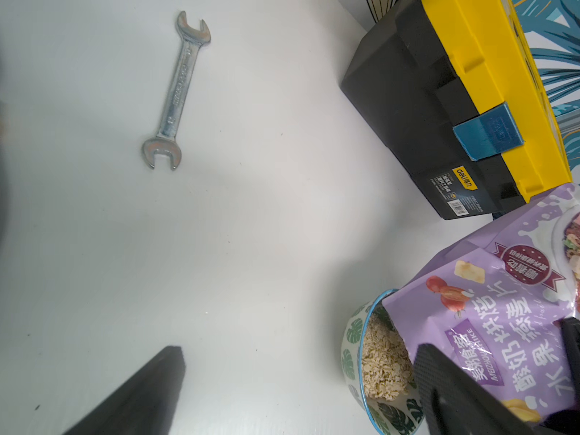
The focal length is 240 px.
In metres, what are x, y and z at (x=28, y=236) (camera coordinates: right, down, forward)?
(-0.149, 0.010, 0.144)

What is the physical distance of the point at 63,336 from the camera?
0.144 meters

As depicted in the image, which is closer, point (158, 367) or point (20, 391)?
point (158, 367)

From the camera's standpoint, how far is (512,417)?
6.0cm

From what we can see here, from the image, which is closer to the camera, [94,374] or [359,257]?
[94,374]

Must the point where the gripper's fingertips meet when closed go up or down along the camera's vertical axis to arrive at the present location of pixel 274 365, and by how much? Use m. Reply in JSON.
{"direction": "down", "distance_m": 0.071}

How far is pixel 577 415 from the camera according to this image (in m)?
0.188

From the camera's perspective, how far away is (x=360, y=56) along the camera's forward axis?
1.120 ft

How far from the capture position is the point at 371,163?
14.41 inches

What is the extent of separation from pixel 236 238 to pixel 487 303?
228mm

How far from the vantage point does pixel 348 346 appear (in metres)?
0.227

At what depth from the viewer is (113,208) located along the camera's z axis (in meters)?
0.170

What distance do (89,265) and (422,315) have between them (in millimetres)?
258

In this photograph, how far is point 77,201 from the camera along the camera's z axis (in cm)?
16.0

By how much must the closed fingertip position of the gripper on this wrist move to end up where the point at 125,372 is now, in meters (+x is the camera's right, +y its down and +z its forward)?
(-0.106, 0.041, 0.061)

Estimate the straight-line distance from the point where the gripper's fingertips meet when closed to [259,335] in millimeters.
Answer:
128

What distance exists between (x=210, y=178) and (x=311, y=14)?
0.300m

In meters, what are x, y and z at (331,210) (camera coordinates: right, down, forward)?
(0.052, -0.008, 0.295)

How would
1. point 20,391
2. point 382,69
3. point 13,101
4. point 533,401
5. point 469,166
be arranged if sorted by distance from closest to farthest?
point 20,391
point 13,101
point 533,401
point 382,69
point 469,166

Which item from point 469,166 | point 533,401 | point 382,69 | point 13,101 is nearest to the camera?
point 13,101

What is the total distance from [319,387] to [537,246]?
0.242 metres

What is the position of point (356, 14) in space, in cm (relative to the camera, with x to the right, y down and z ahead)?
(12.1, -34.1, 43.1)

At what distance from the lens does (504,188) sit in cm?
35.6

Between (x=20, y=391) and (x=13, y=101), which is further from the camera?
(x=13, y=101)

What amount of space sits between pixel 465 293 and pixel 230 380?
0.216 meters

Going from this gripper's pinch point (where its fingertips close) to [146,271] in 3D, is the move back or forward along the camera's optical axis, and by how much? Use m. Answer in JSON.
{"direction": "forward", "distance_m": 0.078}

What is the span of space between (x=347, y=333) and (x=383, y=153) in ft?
0.897
